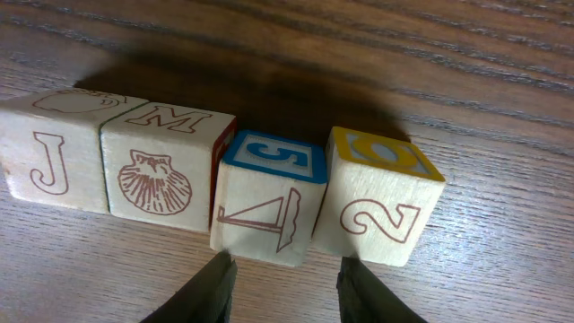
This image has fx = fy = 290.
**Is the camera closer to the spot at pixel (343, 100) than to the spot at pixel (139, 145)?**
no

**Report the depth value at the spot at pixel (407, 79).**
The distance between the camera and the spot at pixel (407, 79) comes out to 9.4 cm.

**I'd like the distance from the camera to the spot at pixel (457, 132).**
The distance between the camera and the spot at pixel (457, 132) comes out to 10.0 cm.

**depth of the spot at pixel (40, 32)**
In this image, the depth of the spot at pixel (40, 32) is roughly 9.6 cm.

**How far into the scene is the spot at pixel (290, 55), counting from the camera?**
The depth of the spot at pixel (290, 55) is 9.4 cm.

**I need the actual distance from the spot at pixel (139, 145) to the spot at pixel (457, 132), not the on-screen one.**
In the real scene, the spot at pixel (139, 145) and the spot at pixel (457, 132) are separated by 10.1 cm, point to point.

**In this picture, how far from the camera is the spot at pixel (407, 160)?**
From the lens, the spot at pixel (407, 160) is about 8.4 cm away.

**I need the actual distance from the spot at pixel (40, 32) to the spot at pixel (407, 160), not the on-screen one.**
The spot at pixel (407, 160) lies at a distance from the spot at pixel (40, 32) of about 12.5 cm.

